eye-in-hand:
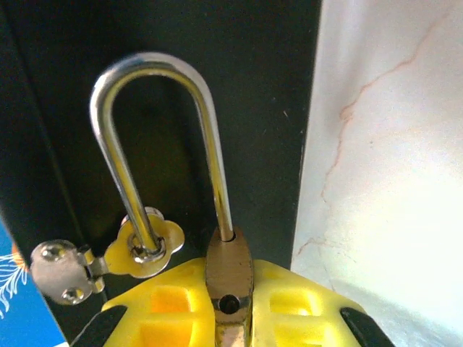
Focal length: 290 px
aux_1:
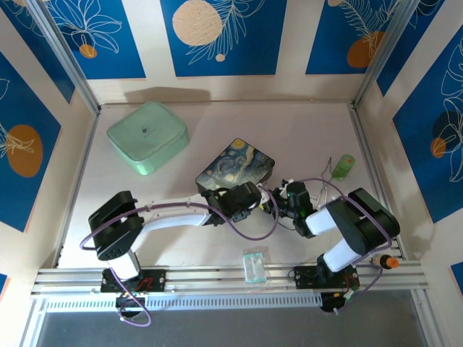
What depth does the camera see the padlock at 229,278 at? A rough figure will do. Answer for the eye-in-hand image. 7 cm
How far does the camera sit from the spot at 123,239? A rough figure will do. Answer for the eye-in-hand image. 7 cm
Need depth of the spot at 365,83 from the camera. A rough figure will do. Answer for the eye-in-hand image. 7 cm
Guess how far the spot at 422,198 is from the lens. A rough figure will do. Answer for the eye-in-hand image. 6 cm
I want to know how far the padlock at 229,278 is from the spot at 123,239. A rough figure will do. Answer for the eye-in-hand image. 3 cm
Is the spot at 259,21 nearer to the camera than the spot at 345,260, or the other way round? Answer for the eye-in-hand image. the spot at 259,21
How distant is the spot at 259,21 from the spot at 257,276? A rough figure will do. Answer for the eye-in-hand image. 7 cm
